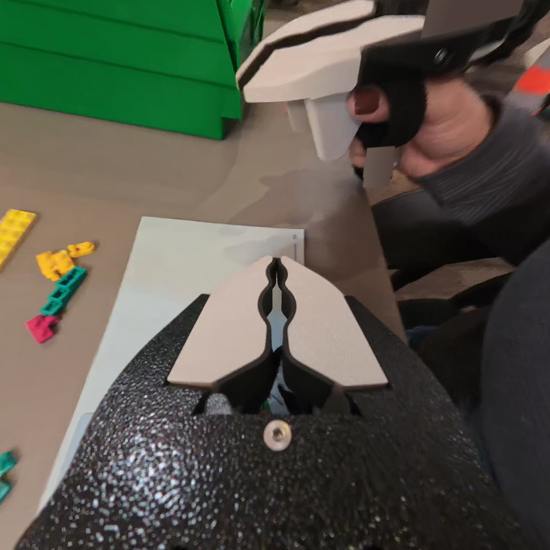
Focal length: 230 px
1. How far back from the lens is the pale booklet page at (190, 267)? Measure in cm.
Depth: 16.8 centimeters.
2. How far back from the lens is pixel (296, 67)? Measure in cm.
Depth: 10.8 centimeters.
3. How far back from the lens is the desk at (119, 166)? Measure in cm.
Depth: 19.5 centimeters.
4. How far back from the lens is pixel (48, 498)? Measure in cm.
Depth: 11.3 centimeters.
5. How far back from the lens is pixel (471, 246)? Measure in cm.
Depth: 23.3 centimeters.
